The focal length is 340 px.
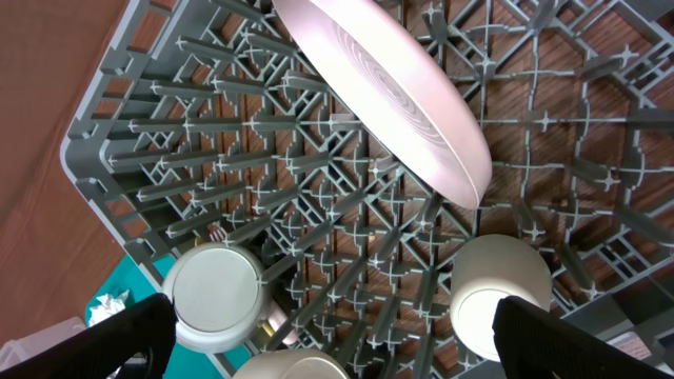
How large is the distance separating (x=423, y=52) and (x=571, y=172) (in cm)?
21.1

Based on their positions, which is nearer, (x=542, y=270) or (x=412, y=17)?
(x=542, y=270)

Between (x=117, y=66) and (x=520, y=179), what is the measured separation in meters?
0.412

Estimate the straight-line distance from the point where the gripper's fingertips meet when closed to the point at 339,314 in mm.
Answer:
321

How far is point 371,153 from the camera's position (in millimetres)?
356

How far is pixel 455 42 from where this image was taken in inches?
11.95

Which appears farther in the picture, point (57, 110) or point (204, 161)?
point (57, 110)

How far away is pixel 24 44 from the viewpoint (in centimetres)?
41.5

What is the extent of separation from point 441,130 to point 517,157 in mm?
196

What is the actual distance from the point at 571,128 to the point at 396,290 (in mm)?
221

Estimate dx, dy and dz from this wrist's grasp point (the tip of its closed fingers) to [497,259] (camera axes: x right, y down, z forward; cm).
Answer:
(12.0, 1.8, 15.5)

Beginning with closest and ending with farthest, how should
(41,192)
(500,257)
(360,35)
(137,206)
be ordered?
(360,35) < (500,257) < (137,206) < (41,192)

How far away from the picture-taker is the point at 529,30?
0.273 m

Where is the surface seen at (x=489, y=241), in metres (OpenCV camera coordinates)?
(0.128, 0.044, 0.282)

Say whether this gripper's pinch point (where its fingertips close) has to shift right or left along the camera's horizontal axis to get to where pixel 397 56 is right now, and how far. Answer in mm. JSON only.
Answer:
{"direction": "right", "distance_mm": 26}

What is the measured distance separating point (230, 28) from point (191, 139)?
0.456 ft

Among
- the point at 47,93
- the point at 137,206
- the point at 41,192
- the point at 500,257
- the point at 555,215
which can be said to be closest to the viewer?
the point at 500,257

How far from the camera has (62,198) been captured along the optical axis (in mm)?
572

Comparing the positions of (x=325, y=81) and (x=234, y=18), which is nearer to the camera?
(x=325, y=81)

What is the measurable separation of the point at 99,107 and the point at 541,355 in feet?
1.459

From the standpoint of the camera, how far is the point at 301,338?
41.1 cm

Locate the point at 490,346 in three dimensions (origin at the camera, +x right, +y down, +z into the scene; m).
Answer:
(0.103, 0.105, 0.224)

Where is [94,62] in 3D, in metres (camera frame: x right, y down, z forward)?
(-0.347, -0.182, 0.490)

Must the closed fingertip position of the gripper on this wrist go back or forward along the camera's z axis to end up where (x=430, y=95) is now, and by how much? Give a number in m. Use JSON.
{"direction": "forward", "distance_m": 0.046}

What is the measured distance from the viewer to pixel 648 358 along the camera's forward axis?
0.240 meters

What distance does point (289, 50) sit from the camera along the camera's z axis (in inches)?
13.39

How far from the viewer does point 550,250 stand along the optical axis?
298 millimetres
